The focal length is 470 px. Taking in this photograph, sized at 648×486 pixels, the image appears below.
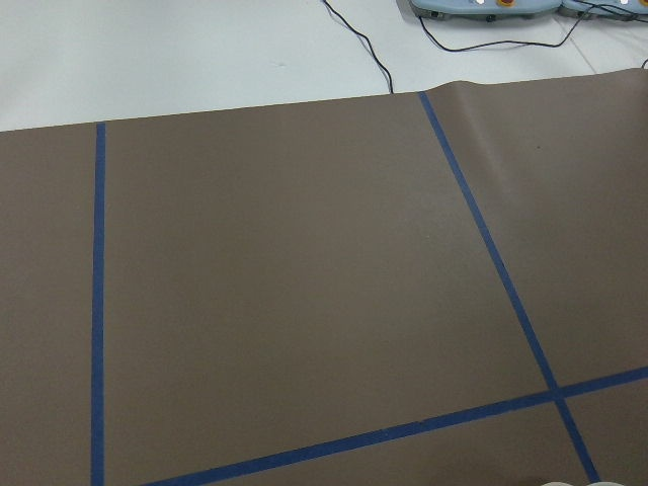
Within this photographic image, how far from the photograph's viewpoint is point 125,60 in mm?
749

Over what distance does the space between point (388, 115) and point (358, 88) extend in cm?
19.8

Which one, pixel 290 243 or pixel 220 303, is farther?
pixel 290 243

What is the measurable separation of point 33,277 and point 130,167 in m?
0.15

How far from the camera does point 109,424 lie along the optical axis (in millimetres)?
388

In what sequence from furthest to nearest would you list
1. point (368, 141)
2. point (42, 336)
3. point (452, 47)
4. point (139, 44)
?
1. point (452, 47)
2. point (139, 44)
3. point (368, 141)
4. point (42, 336)

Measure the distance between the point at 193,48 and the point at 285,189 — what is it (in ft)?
1.33

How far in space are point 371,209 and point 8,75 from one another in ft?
1.98

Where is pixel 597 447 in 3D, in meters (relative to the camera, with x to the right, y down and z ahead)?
(0.241, 0.177, 0.412)

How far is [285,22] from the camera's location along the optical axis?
2.731 ft

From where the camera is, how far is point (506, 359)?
446 mm

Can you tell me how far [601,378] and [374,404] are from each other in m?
0.22

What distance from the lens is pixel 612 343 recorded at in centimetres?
46.4

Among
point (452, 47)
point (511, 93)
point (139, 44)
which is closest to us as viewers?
point (511, 93)

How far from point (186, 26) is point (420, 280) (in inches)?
24.37

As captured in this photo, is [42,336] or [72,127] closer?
[42,336]

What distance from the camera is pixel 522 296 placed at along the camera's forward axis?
0.48 m

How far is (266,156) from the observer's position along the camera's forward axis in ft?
1.78

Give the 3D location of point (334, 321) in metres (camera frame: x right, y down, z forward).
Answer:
(0.010, 0.072, 0.450)

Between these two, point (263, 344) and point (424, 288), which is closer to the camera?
point (263, 344)

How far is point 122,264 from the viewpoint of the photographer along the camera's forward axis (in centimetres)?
46.1

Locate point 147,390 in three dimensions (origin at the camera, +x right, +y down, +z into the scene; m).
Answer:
(-0.152, 0.124, 0.404)

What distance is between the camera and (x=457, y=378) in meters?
0.43
